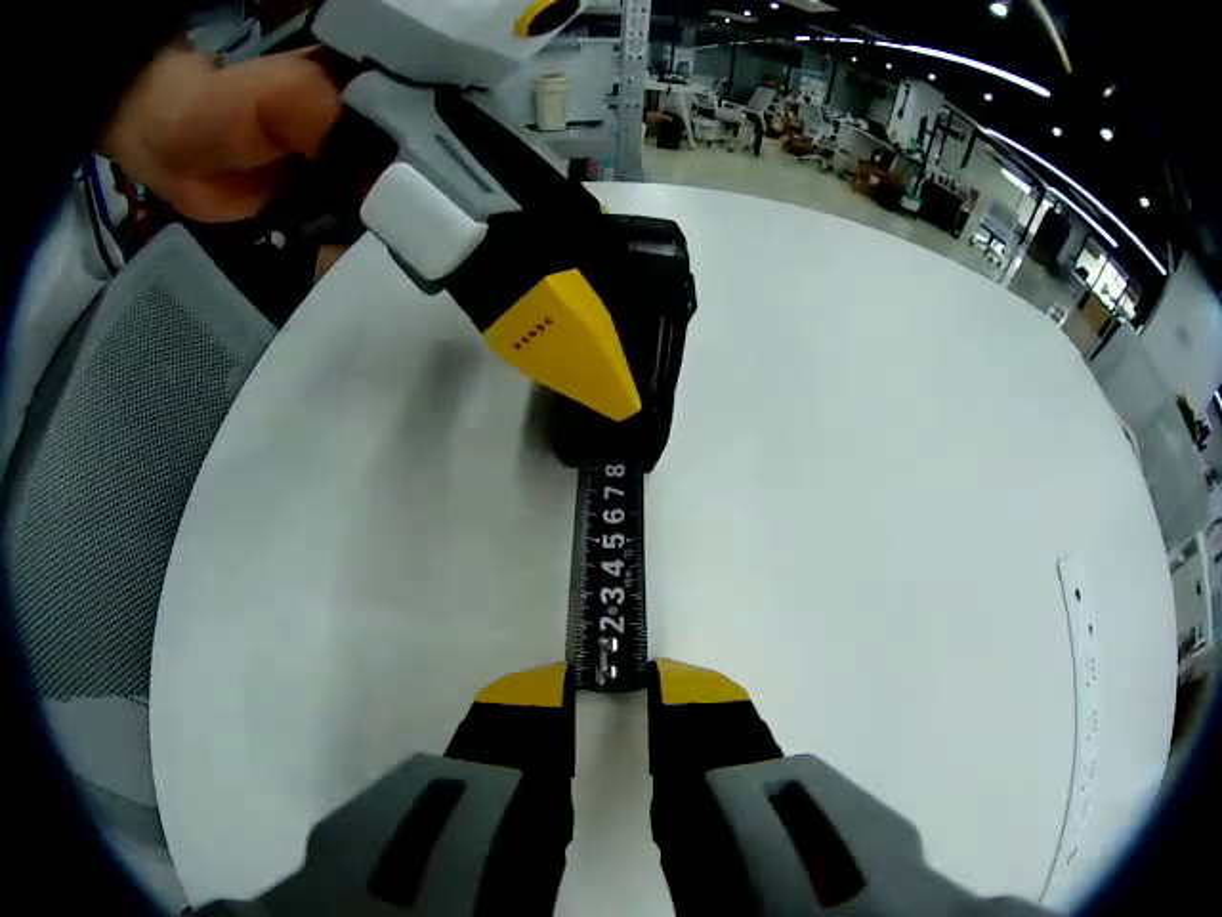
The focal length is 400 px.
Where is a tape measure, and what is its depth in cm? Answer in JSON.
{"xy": [608, 635], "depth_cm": 11.6}
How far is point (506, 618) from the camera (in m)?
0.135
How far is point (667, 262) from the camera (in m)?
0.118
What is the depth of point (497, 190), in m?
0.090
